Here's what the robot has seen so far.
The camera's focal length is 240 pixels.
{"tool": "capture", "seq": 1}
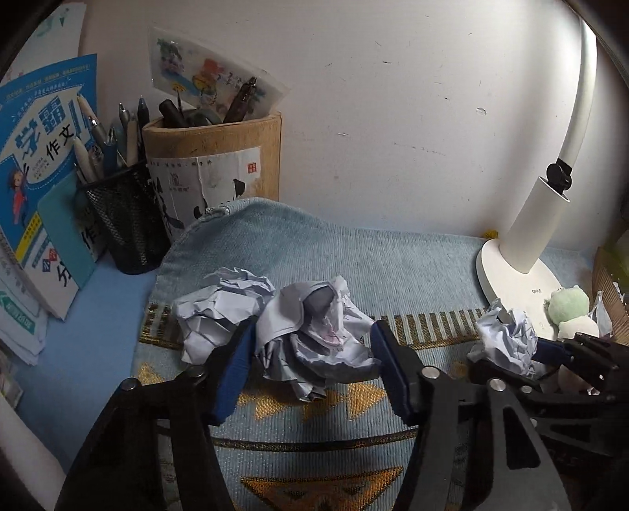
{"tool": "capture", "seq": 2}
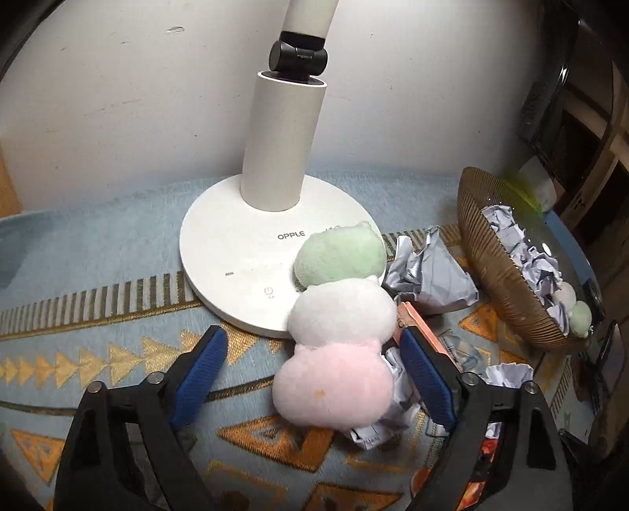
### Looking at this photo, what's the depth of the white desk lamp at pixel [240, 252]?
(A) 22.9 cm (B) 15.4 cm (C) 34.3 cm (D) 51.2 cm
B

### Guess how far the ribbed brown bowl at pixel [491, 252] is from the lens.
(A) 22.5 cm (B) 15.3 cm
B

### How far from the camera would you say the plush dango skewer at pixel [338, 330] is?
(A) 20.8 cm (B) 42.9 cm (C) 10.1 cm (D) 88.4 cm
C

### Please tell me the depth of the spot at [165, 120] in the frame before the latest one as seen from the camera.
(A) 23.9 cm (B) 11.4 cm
B

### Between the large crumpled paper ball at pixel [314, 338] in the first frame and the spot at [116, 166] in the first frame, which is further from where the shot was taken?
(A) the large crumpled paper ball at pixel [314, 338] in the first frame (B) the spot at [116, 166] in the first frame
B

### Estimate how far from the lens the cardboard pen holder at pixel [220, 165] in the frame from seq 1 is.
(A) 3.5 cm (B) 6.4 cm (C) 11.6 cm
C

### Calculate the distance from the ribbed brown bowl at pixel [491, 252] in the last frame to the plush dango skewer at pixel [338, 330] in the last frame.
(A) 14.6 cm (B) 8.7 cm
A

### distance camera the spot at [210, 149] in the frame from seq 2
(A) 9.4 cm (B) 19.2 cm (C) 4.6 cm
B

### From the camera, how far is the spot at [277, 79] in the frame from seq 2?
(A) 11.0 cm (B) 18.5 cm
A

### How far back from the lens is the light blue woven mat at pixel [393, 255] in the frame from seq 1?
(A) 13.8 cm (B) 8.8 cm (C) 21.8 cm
C

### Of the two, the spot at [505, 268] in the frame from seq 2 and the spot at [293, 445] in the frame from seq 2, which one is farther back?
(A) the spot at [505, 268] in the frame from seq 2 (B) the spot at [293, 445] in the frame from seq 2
A

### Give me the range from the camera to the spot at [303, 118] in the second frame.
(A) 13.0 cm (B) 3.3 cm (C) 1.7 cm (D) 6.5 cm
A

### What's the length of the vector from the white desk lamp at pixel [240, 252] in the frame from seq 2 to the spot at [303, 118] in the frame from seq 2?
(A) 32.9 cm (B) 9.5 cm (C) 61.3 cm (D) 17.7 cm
B

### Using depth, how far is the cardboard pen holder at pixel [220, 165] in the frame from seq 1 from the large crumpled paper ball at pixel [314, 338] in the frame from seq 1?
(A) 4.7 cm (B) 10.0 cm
B

